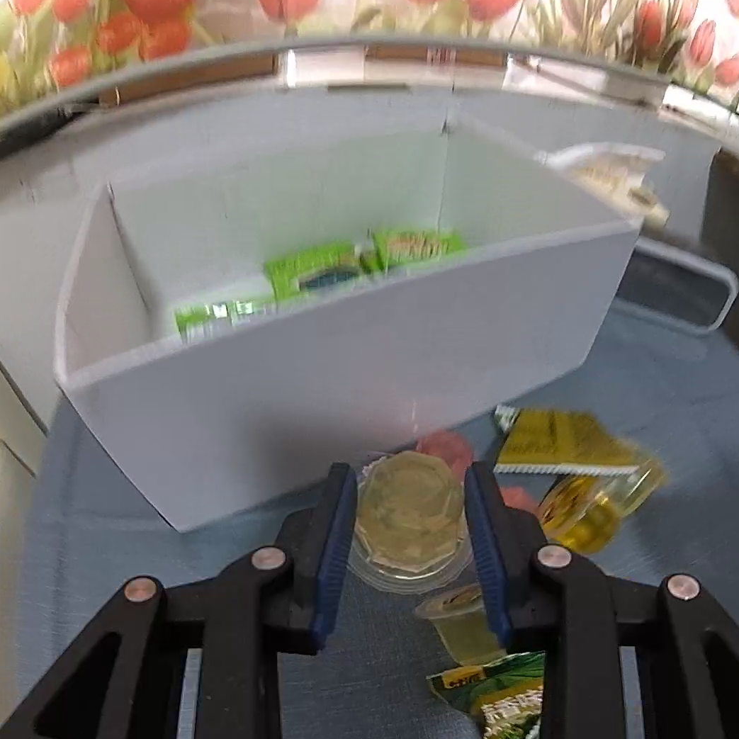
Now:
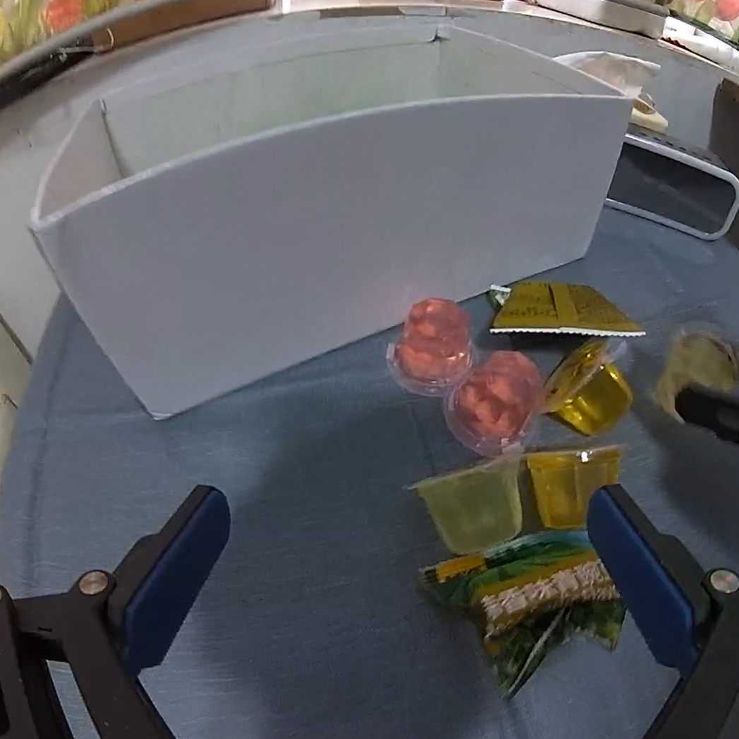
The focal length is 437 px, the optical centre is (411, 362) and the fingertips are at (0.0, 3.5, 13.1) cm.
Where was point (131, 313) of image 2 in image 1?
[157, 455]
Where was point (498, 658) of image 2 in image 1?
out of view
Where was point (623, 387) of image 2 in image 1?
[614, 509]
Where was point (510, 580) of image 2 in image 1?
[505, 690]
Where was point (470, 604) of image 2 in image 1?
[471, 710]
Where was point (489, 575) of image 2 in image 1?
[487, 685]
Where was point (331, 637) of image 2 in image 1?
[349, 731]
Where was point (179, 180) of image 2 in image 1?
[204, 352]
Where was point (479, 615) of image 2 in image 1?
[478, 717]
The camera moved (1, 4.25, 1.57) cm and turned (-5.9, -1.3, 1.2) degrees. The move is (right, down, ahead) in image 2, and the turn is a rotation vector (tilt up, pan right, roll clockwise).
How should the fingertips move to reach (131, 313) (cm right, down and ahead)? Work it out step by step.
In image 1: (157, 455)
Lens distortion: too large to triangulate
Estimated depth: about 14.2 cm
Right of the camera: about -10.7 cm
Down from the camera: about -1.9 cm
Offset = (right, down, depth) - fingertips = (-10.7, -1.9, 14.2) - (0.0, 3.5, 13.1) = (-10.7, -5.4, 1.1) cm
If I closed now, would that point be between the fingertips? no
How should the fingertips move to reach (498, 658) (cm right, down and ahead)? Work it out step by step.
In image 1: out of view, so can't triangulate
Estimated depth: about 11.2 cm
Right of the camera: about 2.7 cm
Down from the camera: about 9.3 cm
Offset = (right, down, depth) - fingertips = (2.7, 9.3, 11.2) - (0.0, 3.5, 13.1) = (2.7, 5.8, -1.9) cm
If I closed now, would that point be between the fingertips? no
